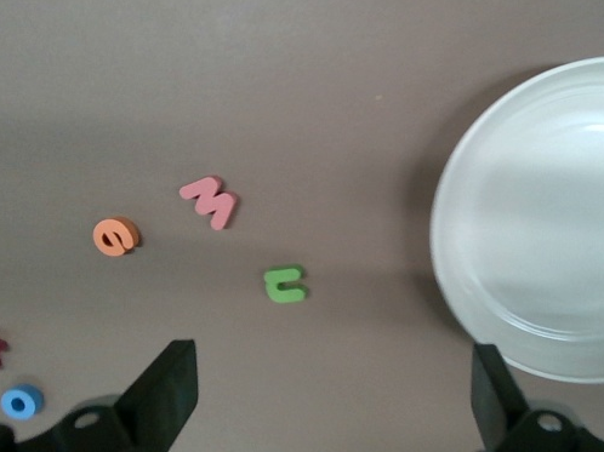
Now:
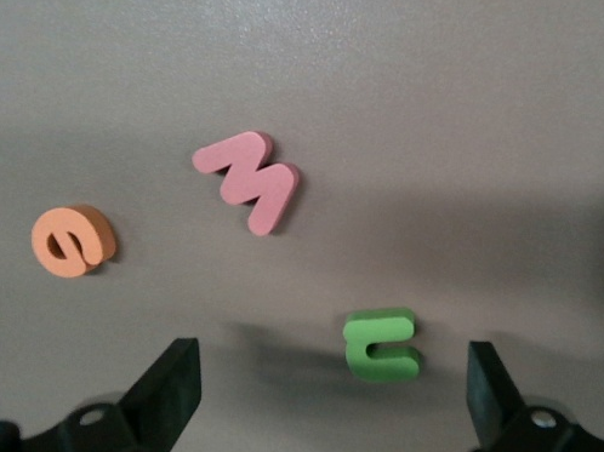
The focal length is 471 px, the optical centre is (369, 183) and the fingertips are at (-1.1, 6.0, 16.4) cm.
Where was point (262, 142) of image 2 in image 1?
[215, 182]
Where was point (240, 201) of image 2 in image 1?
[206, 213]
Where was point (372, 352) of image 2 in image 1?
[280, 287]
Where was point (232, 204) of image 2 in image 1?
[202, 214]
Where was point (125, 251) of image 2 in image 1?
[144, 240]
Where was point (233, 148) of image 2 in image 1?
[200, 185]
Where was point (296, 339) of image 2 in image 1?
[239, 283]
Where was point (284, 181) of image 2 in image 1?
[228, 202]
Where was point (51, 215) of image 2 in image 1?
[104, 223]
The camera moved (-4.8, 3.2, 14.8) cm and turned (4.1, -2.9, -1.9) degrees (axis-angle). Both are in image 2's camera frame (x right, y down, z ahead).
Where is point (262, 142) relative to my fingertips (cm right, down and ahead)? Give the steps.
In image 1: (215, 182)
Lens distortion: small
Without the rotation = (215, 182) rotated by (-4.1, 2.9, 1.9) degrees = (240, 211)
Parallax in y = 211 - 142 = 69 px
Pixels from centre = 211 - 183 = 28 px
Depth = (focal length * move down - pixels from centre * move ahead) / parallax = (471 * 3.2 - 28 * 14.8) / 69 = (1507.2 - 414.4) / 69 = 1092.8 / 69 = 15.8 cm
Right of the camera = (x - centre x) * depth / focal length = (262 - 369) * 15.8 / 471 = -3.6 cm
Down from the camera = (y - centre y) * depth / focal length = (142 - 183) * 15.8 / 471 = -1.4 cm
From the fingertips = (right, down, depth) - fingertips = (-3.6, -1.4, 15.8) - (-1.1, 6.0, 16.4) = (-2.5, -7.4, -0.6) cm
If I closed now, would that point be between the fingertips? no
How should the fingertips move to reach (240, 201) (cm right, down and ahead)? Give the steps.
In image 1: (206, 213)
Lens distortion: too large to triangulate
Depth: about 15.8 cm
Right of the camera = (x - centre x) * depth / focal length = (240 - 369) * 15.8 / 471 = -4.3 cm
Down from the camera = (y - centre y) * depth / focal length = (201 - 183) * 15.8 / 471 = 0.6 cm
From the fingertips = (right, down, depth) - fingertips = (-4.3, 0.6, 15.8) - (-1.1, 6.0, 16.4) = (-3.2, -5.4, -0.6) cm
If I closed now, would that point be between the fingertips? no
